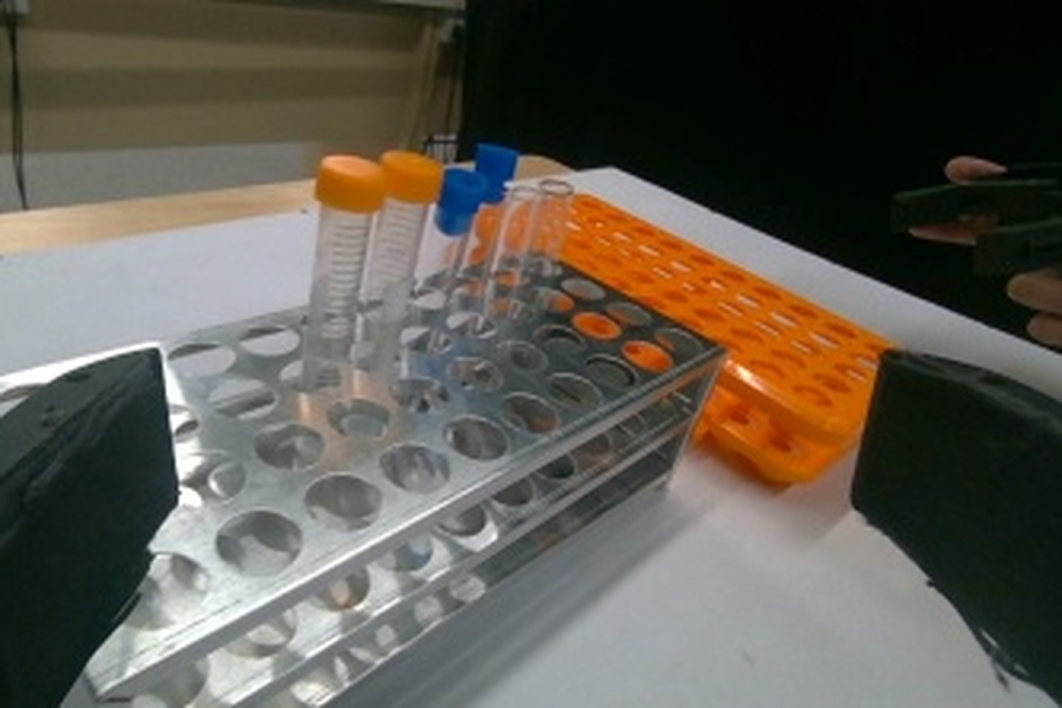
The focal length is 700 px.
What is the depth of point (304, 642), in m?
0.167
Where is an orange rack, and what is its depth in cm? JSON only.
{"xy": [786, 416], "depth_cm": 29.9}
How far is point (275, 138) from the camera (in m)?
1.788
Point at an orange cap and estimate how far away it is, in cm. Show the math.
Position in the image: (349, 189)
Endpoints: (317, 184), (384, 184)
Size in pixels = 384 - 317 = 67 px
True size: about 1.9 cm
Depth = focal length * true size / size in pixels = 700 * 1.9 / 67 = 19.9 cm
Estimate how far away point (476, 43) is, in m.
1.529
